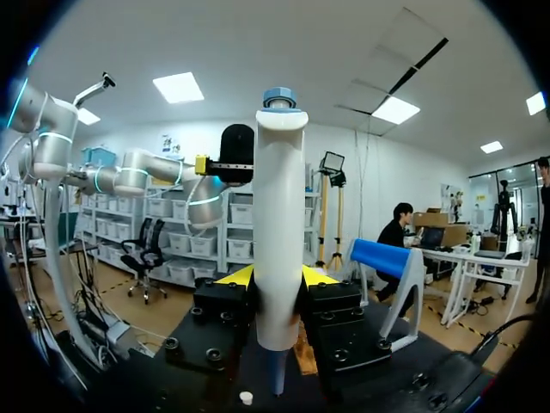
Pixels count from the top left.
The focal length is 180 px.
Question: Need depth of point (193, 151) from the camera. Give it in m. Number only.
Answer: 2.620

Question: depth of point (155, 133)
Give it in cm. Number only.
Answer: 260.2

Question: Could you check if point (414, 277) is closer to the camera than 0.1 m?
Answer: nope

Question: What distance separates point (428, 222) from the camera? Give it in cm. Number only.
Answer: 248.8

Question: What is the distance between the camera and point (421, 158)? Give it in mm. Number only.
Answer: 2975

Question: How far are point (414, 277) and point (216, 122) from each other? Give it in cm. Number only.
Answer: 312.0

